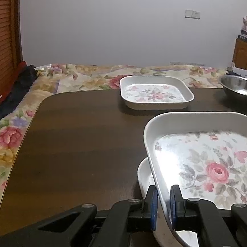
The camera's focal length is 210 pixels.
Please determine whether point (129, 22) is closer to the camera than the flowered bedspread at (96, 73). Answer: No
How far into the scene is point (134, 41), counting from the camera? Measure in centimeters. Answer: Approx. 209.6cm
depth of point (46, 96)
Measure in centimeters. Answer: Approx. 105.0cm
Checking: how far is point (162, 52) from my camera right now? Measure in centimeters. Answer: Approx. 217.5cm
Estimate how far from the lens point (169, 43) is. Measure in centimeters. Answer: Approx. 212.6cm
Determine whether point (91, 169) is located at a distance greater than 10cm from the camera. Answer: Yes
